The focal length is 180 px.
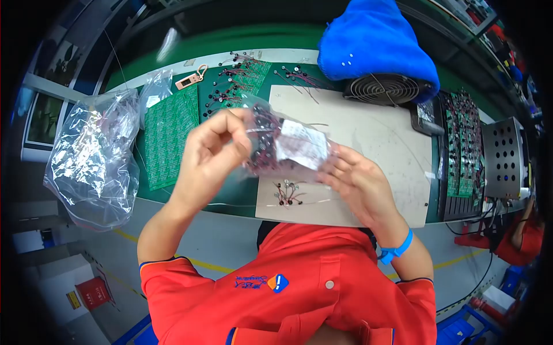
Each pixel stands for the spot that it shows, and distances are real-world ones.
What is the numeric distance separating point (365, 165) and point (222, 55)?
351 millimetres

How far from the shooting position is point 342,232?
351mm

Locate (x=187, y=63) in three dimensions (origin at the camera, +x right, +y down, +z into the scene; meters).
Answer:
(-0.214, -0.270, 0.314)

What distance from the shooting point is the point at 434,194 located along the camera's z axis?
0.871 feet

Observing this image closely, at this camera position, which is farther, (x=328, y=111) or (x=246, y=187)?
(x=246, y=187)

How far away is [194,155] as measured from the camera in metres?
0.144

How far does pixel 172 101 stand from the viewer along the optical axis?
0.991 ft

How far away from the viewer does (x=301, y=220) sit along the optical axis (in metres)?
0.286

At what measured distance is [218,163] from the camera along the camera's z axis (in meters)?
0.139

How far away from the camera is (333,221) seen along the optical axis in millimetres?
282

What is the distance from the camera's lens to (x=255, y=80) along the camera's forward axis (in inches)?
11.59

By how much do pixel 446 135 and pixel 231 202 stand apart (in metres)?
0.483

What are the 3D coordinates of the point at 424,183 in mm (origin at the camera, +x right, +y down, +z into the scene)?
(294, 11, 268)

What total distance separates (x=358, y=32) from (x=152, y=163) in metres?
0.432

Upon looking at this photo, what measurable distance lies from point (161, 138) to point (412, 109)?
0.519 m

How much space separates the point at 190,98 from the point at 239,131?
0.223 meters

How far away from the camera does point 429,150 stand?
10.49 inches

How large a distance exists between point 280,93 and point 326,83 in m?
0.088

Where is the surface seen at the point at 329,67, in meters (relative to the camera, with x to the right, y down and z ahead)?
(0.066, -0.141, 0.189)
